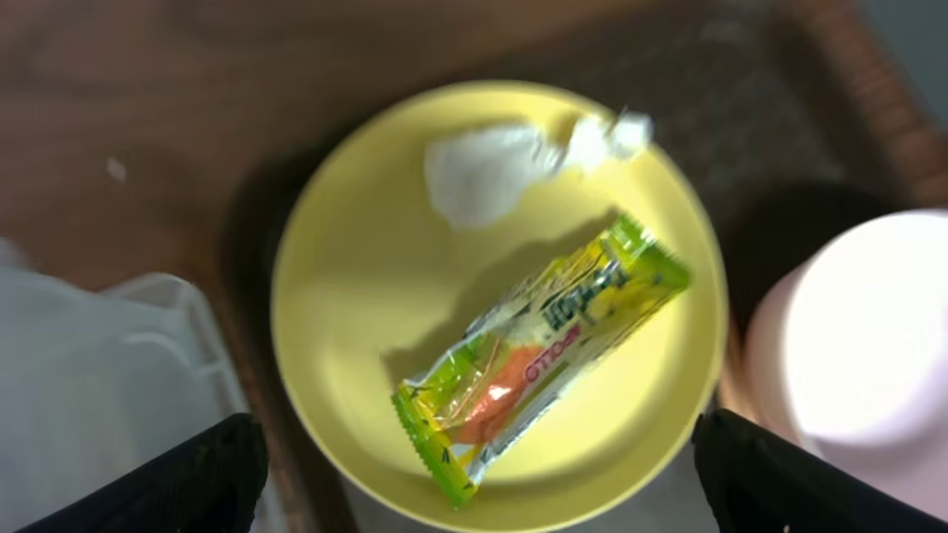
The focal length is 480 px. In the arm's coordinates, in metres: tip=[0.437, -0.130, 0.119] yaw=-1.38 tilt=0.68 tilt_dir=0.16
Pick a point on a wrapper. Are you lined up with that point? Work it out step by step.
Wrapper: at (468, 407)
Spot straight below the gripper: (467, 406)
Error right in the image: about 0.000 m
Error up in the image: about -0.001 m
Image right, in the arm's axes = (cos(yaw), sin(yaw)) = (cos(-1.38), sin(-1.38)) = (0.190, -0.982)
Image up, in the arm's axes = (-sin(yaw), cos(yaw)) = (0.982, 0.190)
Move = error right * image right + error up * image up = 0.000 * (0.190, -0.982) + (-0.001) * (0.982, 0.190) = (-0.001, 0.000) m
Goal = tip + move = (0.437, -0.130) + (-0.001, 0.000) = (0.436, -0.130) m
Length of the move = sqrt((-0.001)^2 + 0.000^2) = 0.001 m
Lined up (within 0.02 m)? 0.001 < 0.02, so yes
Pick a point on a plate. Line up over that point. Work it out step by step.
Plate: at (387, 280)
Spot straight below the gripper: (467, 406)
Error right in the image: about -0.037 m
Error up in the image: about 0.054 m
Image right, in the arm's axes = (cos(yaw), sin(yaw)) = (cos(-1.38), sin(-1.38)) = (0.190, -0.982)
Image up, in the arm's axes = (-sin(yaw), cos(yaw)) = (0.982, 0.190)
Move = error right * image right + error up * image up = -0.037 * (0.190, -0.982) + 0.054 * (0.982, 0.190) = (0.046, 0.047) m
Goal = tip + move = (0.437, -0.130) + (0.046, 0.047) = (0.483, -0.083) m
Length of the move = sqrt(0.046^2 + 0.047^2) = 0.066 m
Lined up already (within 0.02 m)? 0.066 >= 0.02, so no
